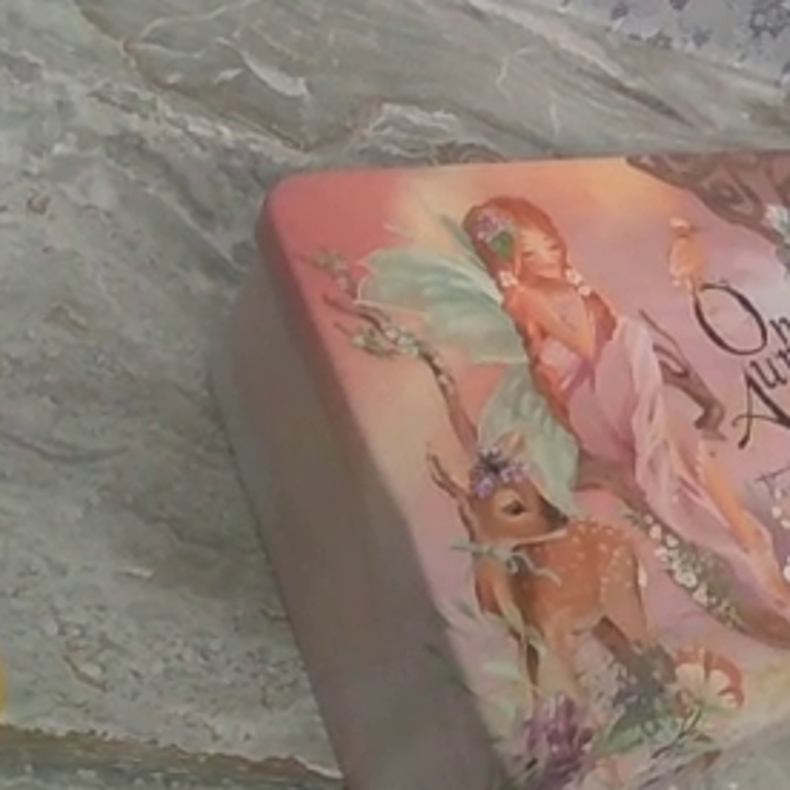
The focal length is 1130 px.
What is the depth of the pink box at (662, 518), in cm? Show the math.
True size ≈ 17.7 cm
Opposite edges: (492, 164), (766, 734)
Size in pixels = √((766 − 492)² + (734 − 164)²) = 632 px
Distance = focal length × true size / size in pixels = 1130 × 17.7 / 632 = 31.6 cm
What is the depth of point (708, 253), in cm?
36.8
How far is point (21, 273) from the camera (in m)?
0.355
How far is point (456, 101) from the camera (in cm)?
50.7
